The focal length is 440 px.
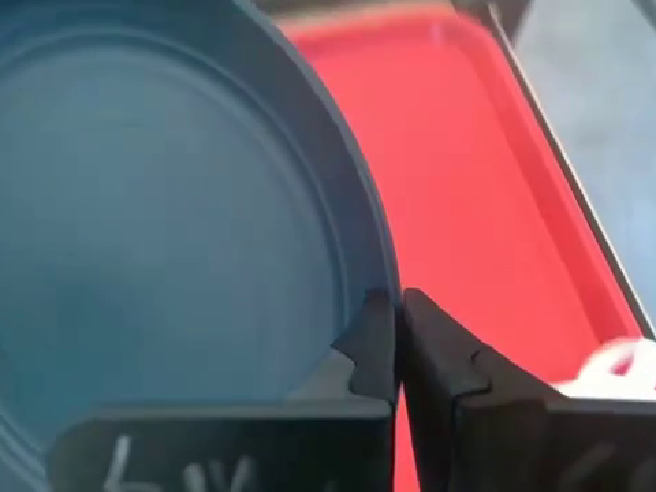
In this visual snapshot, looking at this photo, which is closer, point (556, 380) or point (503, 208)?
point (556, 380)

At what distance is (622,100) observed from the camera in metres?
1.439

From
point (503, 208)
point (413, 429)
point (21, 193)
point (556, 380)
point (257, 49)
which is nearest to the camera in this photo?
point (413, 429)

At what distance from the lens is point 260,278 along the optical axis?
0.129 m

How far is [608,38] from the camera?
153.9cm

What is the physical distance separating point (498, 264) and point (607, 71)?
5.008 feet

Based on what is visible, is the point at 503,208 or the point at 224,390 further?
the point at 503,208

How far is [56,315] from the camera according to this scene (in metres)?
0.144

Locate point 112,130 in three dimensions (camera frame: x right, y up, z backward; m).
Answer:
(-0.065, 0.035, -0.135)

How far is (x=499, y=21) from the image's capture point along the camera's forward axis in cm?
42.1

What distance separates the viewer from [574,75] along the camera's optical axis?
4.838ft

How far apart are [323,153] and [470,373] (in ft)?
0.242

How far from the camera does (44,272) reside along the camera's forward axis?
14.3 centimetres

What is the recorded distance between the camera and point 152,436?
35 millimetres

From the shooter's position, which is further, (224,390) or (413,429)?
(224,390)

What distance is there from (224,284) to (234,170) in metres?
0.034

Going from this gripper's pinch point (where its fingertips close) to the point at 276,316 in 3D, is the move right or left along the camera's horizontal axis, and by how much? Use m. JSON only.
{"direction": "left", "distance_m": 0.027}

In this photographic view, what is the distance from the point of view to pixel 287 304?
127 millimetres

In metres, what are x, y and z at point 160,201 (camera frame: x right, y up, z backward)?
(-0.050, 0.013, -0.134)

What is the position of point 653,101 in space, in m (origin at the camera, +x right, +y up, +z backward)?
(1.086, 0.480, -1.439)

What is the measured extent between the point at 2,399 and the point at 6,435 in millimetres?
12

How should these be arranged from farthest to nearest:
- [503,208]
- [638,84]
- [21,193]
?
[638,84]
[503,208]
[21,193]

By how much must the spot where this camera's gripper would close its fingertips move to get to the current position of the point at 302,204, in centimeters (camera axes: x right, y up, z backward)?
(-2.0, 3.0, -1.6)

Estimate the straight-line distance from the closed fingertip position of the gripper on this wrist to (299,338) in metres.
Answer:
0.029

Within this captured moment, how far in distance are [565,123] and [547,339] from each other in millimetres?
1315

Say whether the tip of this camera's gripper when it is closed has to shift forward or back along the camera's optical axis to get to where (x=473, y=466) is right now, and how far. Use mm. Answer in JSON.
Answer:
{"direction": "back", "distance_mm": 57}

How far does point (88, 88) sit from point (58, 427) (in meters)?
0.110
